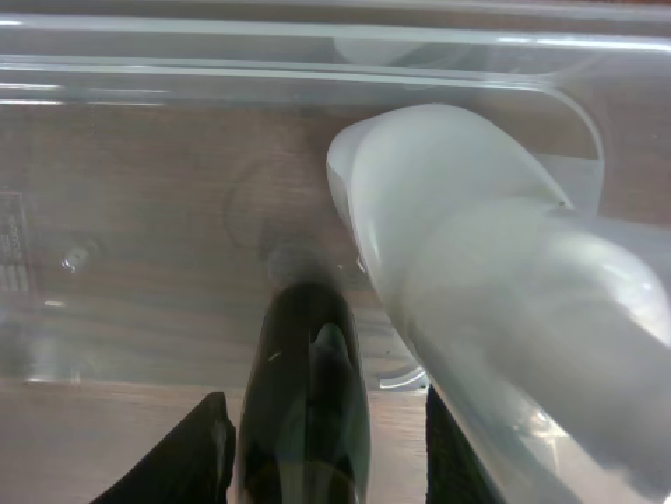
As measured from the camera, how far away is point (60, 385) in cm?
18.4

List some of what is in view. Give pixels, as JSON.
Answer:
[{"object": "dark bottle", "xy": [311, 378]}]

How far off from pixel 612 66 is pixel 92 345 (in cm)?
21.7

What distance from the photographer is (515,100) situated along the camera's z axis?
0.16 m

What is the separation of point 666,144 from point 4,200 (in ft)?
0.79

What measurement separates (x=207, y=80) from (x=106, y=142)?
43 mm

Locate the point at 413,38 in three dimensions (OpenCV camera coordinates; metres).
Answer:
(0.026, -0.071, 0.151)

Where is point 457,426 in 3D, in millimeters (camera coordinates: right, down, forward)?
(21, 30, 79)

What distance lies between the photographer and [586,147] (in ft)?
0.53

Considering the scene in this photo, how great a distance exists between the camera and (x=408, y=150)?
0.16m

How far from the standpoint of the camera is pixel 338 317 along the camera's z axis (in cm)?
15.1

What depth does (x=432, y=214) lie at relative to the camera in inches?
6.25

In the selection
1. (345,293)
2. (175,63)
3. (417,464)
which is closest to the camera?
(175,63)

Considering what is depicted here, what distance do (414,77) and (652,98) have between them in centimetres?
8.1

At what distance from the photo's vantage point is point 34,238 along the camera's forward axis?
0.547 ft

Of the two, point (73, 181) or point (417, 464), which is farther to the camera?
point (417, 464)

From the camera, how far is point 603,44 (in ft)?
0.50

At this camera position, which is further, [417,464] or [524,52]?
[417,464]
